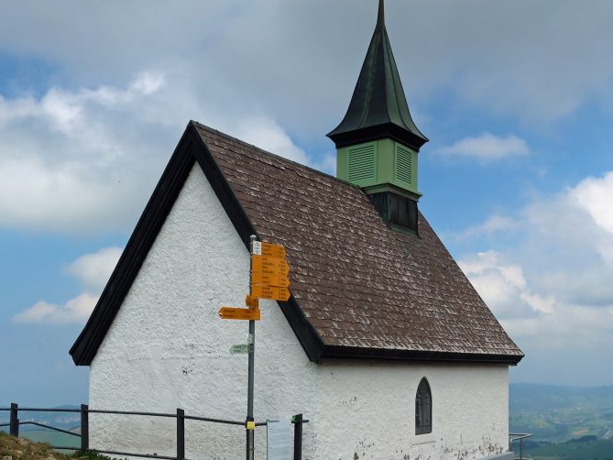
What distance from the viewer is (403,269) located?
1668 centimetres

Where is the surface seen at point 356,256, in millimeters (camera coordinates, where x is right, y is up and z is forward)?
(1110, -573, 15155)

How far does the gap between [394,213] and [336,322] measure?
7064mm

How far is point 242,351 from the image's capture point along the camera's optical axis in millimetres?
10445

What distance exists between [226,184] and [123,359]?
4491 mm

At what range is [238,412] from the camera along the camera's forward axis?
12.4 m

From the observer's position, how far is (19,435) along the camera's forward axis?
13.6 metres

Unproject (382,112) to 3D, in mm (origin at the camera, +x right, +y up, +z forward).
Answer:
(2148, 3306, 19573)

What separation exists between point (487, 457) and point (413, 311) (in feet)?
15.1

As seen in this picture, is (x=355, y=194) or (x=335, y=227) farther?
(x=355, y=194)

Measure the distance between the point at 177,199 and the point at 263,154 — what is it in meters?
2.40

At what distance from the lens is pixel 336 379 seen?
1201 cm

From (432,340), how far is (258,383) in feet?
13.8

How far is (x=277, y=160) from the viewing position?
15.9 metres

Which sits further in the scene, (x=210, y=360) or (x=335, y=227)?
(x=335, y=227)

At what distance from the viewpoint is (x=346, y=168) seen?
1977 cm

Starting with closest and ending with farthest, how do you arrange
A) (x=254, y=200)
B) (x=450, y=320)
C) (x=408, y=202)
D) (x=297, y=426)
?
(x=297, y=426), (x=254, y=200), (x=450, y=320), (x=408, y=202)

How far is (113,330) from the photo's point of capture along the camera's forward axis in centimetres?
1485

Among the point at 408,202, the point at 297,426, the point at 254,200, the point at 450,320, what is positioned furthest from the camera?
the point at 408,202

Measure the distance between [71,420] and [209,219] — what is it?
5.02m

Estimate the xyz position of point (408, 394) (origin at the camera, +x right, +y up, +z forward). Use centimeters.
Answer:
(206, -333, 1381)

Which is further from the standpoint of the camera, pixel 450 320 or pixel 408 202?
pixel 408 202

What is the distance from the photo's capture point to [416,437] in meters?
14.0
